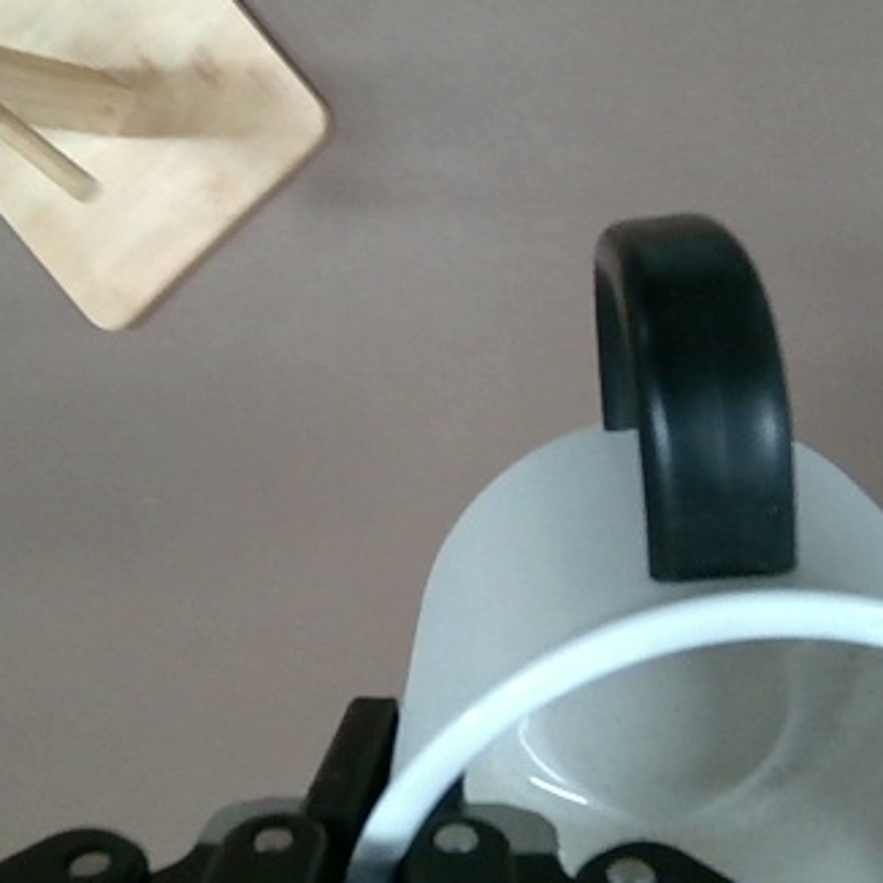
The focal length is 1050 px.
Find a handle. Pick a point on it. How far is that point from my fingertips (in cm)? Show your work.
Where the fingertips would meet: pixel (397, 795), depth ~ 16.4 cm
Handle: pixel (692, 375), depth ~ 11.3 cm
Ahead = object depth - fingertip depth = 11.3 - 16.4 = -5.1 cm
Right of the fingertips ~ 3.5 cm
Down from the fingertips ~ -6.5 cm
Total distance = sqrt(ahead**2 + right**2 + down**2) = sqrt((-5.1)**2 + 3.5**2 + (-6.5)**2) = 9.0 cm
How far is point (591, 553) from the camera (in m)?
0.129
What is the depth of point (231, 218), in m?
0.507
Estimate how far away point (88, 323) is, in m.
0.539
